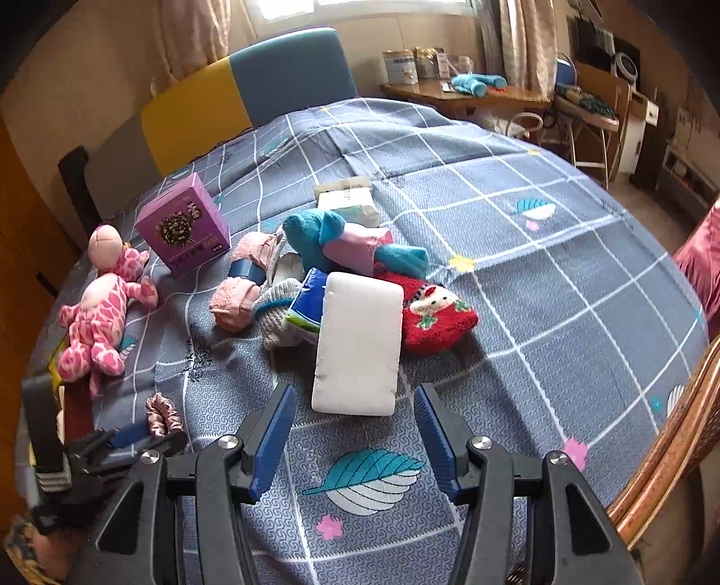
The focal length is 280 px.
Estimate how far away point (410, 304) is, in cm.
21.6
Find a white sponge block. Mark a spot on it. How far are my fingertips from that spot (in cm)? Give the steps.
Where the fingertips would meet: pixel (356, 390), depth ~ 12.9 cm
White sponge block: pixel (358, 344), depth ~ 18.3 cm
Forward = object depth - fingertip depth = 18.3 - 12.9 = 5.4 cm
Right of the fingertips ~ 0.2 cm
Down from the fingertips ~ -1.7 cm
Straight-line distance = sqrt(forward**2 + right**2 + down**2) = sqrt(5.4**2 + 0.2**2 + (-1.7)**2) = 5.7 cm
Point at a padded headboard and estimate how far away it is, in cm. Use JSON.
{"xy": [208, 104], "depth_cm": 62.0}
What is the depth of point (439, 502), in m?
0.146
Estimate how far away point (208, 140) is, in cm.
70.2
